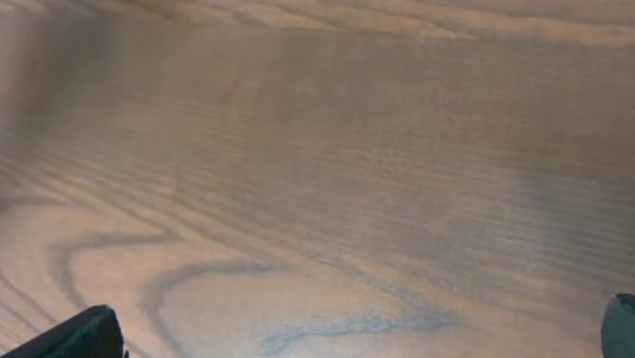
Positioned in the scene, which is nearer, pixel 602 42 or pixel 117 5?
pixel 602 42

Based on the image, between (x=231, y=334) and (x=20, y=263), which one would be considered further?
(x=20, y=263)

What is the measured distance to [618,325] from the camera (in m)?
0.086

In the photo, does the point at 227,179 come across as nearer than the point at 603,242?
No

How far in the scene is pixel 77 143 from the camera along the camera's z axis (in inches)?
17.02

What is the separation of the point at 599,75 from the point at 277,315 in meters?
0.239

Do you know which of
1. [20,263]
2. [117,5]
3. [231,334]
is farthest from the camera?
[117,5]

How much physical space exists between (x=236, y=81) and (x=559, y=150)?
0.788 feet

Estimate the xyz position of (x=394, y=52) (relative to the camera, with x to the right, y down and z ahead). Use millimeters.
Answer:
(54, -89, 344)

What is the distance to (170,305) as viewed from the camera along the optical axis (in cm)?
33.6

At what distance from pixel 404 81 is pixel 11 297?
33.4 centimetres

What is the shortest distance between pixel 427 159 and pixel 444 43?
8.7cm

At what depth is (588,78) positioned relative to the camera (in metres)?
0.283

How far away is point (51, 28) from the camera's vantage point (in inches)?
20.32

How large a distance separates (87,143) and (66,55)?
0.118 metres

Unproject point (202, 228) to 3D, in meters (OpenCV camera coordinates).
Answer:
(-0.078, 0.034, 0.349)

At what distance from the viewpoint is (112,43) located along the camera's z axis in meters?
0.469

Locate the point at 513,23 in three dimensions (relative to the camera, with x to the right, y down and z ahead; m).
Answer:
(0.130, -0.103, 0.316)

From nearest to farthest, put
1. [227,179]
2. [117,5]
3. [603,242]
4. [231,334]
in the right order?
[603,242] → [231,334] → [227,179] → [117,5]

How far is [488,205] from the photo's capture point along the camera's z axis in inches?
10.95

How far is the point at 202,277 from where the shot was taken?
1.095 feet

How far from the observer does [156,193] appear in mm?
377

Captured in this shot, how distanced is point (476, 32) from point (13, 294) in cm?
39.1
